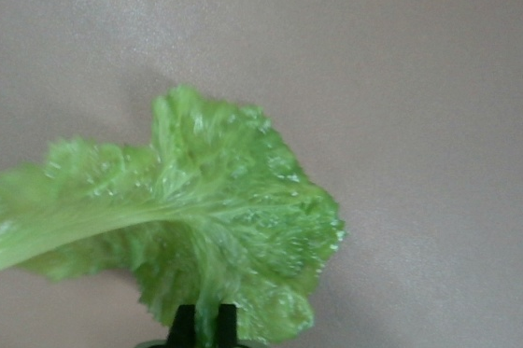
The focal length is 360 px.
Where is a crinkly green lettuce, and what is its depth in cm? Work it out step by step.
Pixel: (207, 219)
Edges: (9, 171), (316, 283)
Span in the image = sqrt((316 - 9)^2 + (283 - 171)^2) = 327 px
Real span ≈ 14.5 cm
Distance from the camera = focal length * real span / span in the image = 360 * 14.5 / 327 = 16.0 cm
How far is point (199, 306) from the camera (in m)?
0.148
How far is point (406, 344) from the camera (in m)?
0.208
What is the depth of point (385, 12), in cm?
17.5
